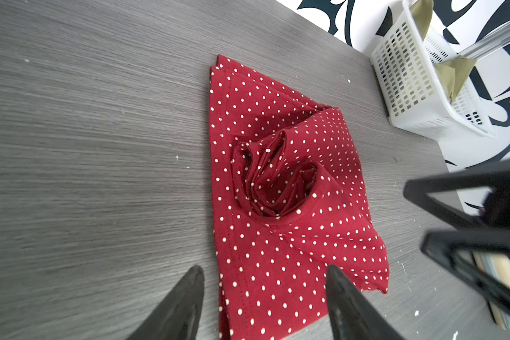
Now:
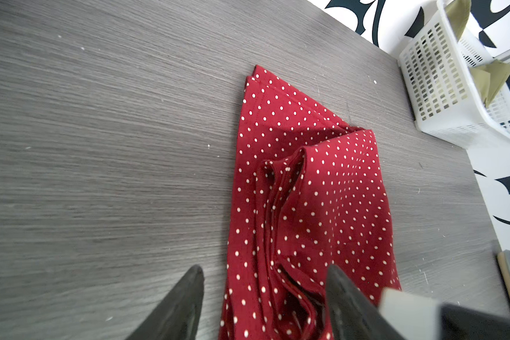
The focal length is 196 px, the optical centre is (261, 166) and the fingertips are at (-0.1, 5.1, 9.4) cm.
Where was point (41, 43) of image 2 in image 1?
out of view
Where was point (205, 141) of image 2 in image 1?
[173, 152]
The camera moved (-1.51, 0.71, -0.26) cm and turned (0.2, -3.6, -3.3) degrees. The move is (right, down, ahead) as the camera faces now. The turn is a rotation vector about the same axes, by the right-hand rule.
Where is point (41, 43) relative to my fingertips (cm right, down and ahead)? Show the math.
Match in image 1: out of view, so can't triangulate
Estimated depth: about 14.4 cm
Right of the camera: about -16.2 cm
Down from the camera: about -8.4 cm
From the fingertips = (right, down, depth) - fingertips = (-16.2, -8.4, 14.4) - (-0.1, 5.1, 9.4) = (-16.1, -13.5, 5.0) cm
Between the fingers? no
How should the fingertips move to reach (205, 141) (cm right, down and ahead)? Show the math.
Match in image 1: (173, 152)
Lens distortion: small
With the camera's turn undone = (173, 152) rotated by (-0.2, 3.6, 3.3) degrees = (188, 148)
Disparity in x = 188 - 205 = -17 px
Pixels from centre = 188 - 261 = -73 px
Depth = (focal length * move right - pixels from centre * move ahead) / disparity = (196 * (-1.51) - (-73) * (-0.26)) / (-17) = (-295.96 - 18.98) / (-17) = -314.94 / (-17) = 18.5 cm
Right of the camera: about -5.2 cm
Down from the camera: about -2.2 cm
From the fingertips = (right, down, depth) - fingertips = (-5.2, -2.2, 18.5) - (-0.1, 5.1, 9.4) = (-5.1, -7.3, 9.1) cm
Between the fingers? no
